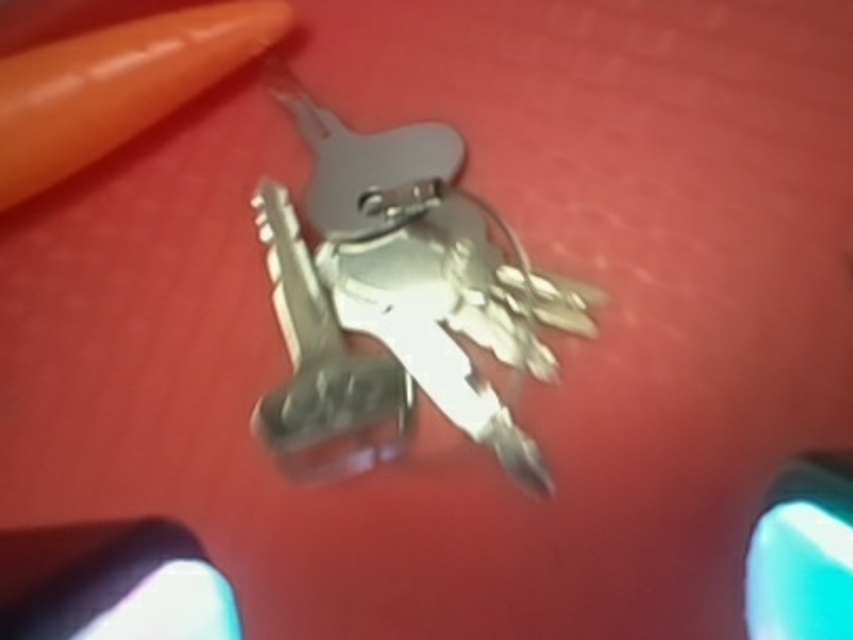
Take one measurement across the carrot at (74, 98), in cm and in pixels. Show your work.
Actual span ≈ 2.3 cm
Endpoints: (53, 44), (98, 156)
Span in the image = √((98 − 53)² + (156 − 44)²) = 121 px
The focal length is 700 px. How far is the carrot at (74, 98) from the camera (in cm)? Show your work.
Distance = focal length × actual span / span in the image = 700 × 2.3 / 121 = 13.3 cm
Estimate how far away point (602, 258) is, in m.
0.130
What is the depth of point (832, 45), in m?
0.128
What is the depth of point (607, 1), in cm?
13.4
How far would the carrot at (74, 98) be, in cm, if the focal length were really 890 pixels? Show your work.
Distance = focal length × actual span / span in the image = 890 × 2.3 / 121 = 16.9 cm
